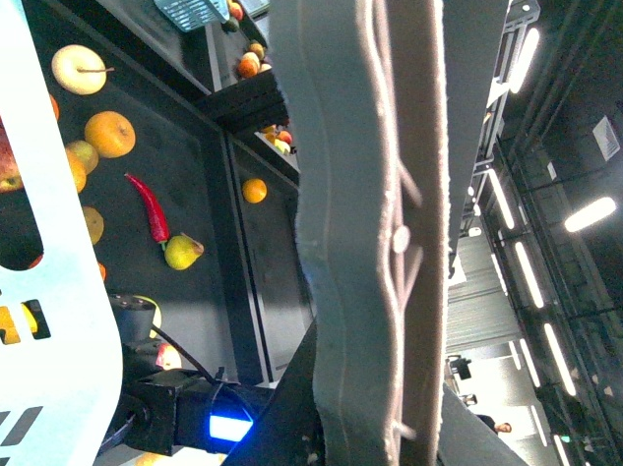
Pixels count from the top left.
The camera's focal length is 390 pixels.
Say the depth of the point at (305,340).
Answer:
approx. 8.4 cm
Guess how far the red chilli at (149,205) is from the lens.
Answer:
approx. 73.9 cm
Please give distance of the red chilli at (149,205) from the point at (179,22).
Answer:
approx. 87.1 cm
How far does the point at (324,427) lie from the point of view of this shot?
Answer:
approx. 6.2 cm
hey which is further back, the point at (482,436) or the point at (179,22)
Answer:
the point at (179,22)
In the actual world, the point at (324,427) is how far from the point at (135,81)?
Answer:
approx. 87.1 cm
